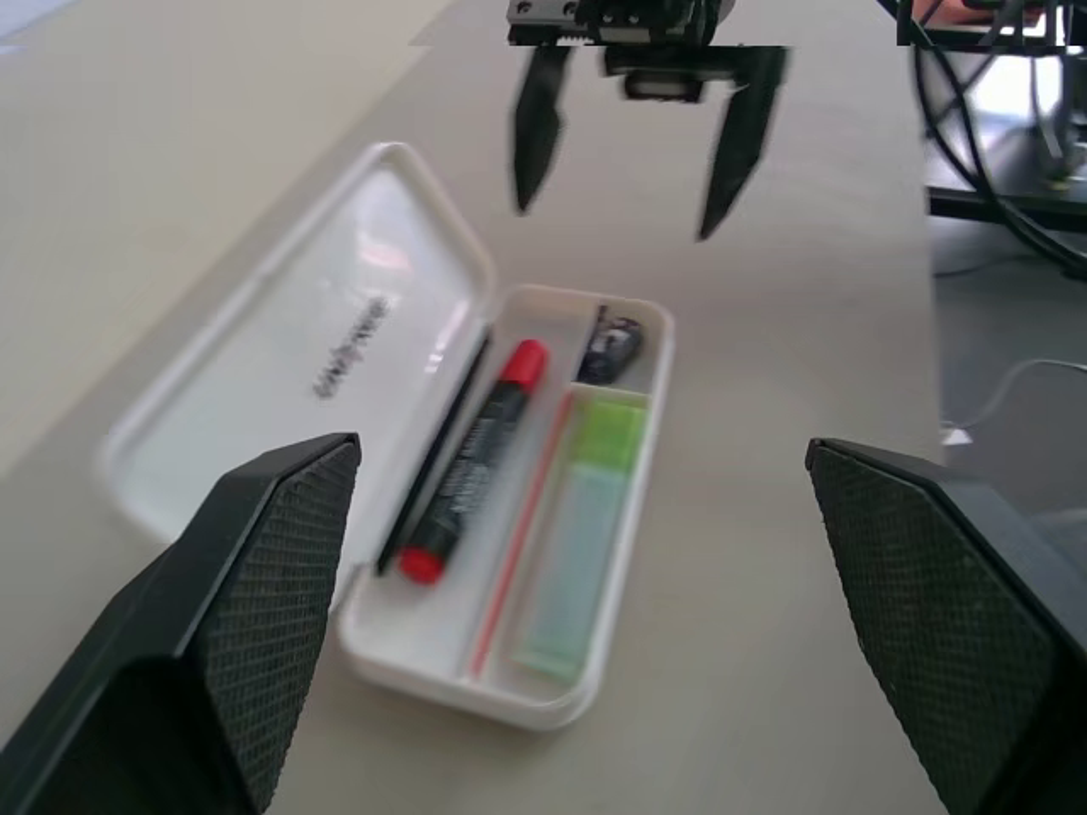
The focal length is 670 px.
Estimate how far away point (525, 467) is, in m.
0.276
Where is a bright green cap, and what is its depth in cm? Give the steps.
Pixel: (608, 437)
Edge pixels: (580, 428), (639, 440)
Size in pixels = sqrt((639 - 580)**2 + (440 - 428)**2) = 60 px
Physical size ~ 2.5 cm
Depth = focal length * physical size / size in pixels = 670 * 2.5 / 60 = 27.9 cm
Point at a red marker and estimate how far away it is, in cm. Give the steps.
Pixel: (466, 479)
Edge pixels: (456, 450), (494, 471)
Size in pixels = sqrt((494 - 456)**2 + (471 - 450)**2) = 43 px
Physical size ~ 1.7 cm
Depth = focal length * physical size / size in pixels = 670 * 1.7 / 43 = 26.5 cm
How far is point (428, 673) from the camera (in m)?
0.224
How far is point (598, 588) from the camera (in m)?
0.238
